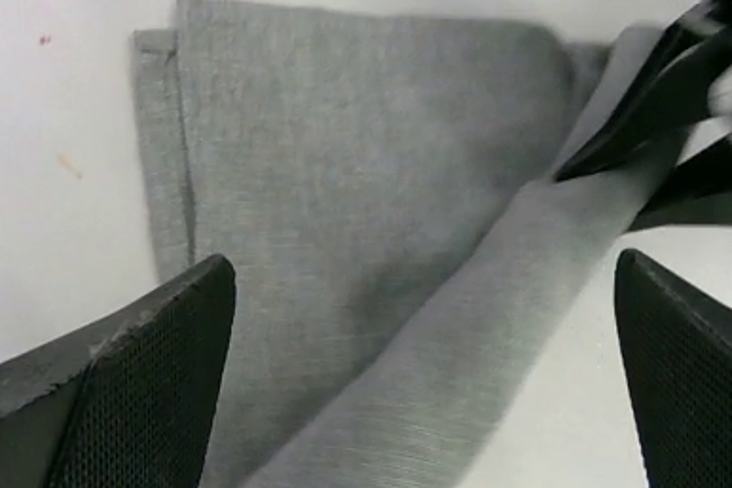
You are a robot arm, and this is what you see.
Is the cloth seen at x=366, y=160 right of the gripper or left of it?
Left
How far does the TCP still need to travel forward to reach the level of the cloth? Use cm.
10.2 cm
